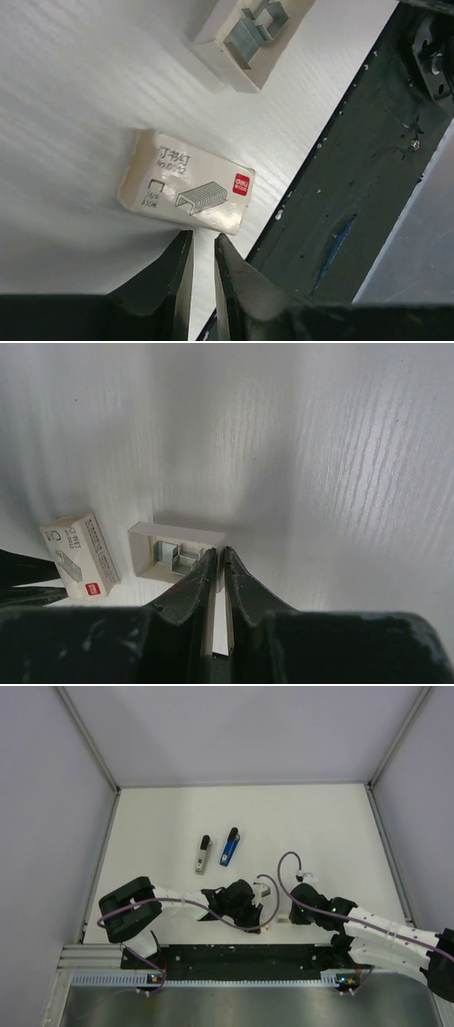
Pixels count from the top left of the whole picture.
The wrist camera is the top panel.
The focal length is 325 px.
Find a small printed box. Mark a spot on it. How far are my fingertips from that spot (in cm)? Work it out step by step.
Where the fingertips would meet: at (202, 241), depth ≈ 14.9 cm
Small printed box: at (187, 192), depth ≈ 12.7 cm
Ahead = object depth - fingertip depth = 12.7 - 14.9 = -2.2 cm
Right of the fingertips ≈ -0.6 cm
Down from the fingertips ≈ -2.2 cm
Distance = sqrt(ahead^2 + right^2 + down^2) = sqrt((-2.2)^2 + (-0.6)^2 + (-2.2)^2) = 3.2 cm
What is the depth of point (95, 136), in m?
0.118
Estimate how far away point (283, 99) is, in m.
0.162
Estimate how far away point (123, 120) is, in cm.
12.2
